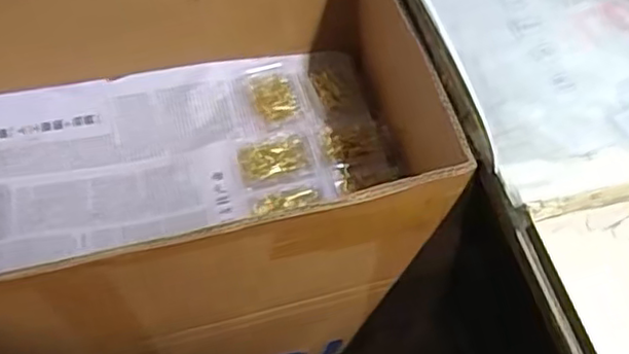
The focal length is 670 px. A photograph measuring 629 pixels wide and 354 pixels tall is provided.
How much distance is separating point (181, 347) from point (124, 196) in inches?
7.01

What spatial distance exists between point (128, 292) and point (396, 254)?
215 mm

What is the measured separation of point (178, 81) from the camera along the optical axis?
75.1cm

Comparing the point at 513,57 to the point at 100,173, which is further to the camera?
the point at 100,173

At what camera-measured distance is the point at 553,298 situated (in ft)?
1.356

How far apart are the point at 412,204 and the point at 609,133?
0.149m

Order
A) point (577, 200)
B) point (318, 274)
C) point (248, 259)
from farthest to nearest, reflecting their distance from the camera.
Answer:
point (318, 274)
point (248, 259)
point (577, 200)

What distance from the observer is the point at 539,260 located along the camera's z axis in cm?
43.0

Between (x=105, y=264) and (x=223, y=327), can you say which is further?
(x=223, y=327)

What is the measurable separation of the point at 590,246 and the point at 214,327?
320 millimetres

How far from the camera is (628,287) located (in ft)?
1.330

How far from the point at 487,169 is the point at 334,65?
33.6 cm

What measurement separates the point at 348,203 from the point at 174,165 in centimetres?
29.4

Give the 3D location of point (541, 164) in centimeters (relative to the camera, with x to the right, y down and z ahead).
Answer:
(15.9, -0.8, 46.3)

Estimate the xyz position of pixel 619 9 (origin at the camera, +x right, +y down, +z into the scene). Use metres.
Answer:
(0.245, -0.133, 0.537)

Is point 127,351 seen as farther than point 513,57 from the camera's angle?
Yes

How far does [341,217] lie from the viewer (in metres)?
0.481

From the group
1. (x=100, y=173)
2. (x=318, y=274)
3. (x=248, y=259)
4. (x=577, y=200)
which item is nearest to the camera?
(x=577, y=200)

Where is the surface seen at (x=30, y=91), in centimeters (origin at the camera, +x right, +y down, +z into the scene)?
(-29.7, -8.8, 72.7)

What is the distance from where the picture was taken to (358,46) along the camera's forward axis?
0.769 metres

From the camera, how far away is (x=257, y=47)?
740 millimetres

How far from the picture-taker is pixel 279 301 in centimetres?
57.2

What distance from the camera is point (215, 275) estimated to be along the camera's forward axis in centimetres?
50.4
